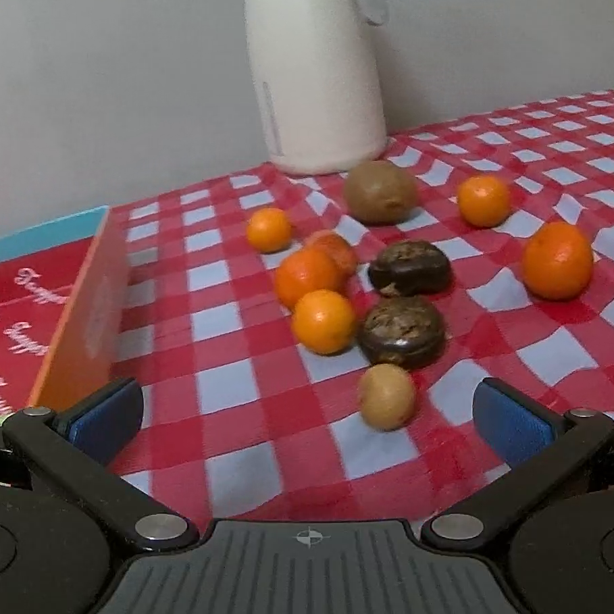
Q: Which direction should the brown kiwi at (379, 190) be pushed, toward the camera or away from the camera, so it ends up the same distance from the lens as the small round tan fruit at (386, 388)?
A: Toward the camera.
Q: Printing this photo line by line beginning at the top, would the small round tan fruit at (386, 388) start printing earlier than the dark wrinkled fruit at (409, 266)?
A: No.
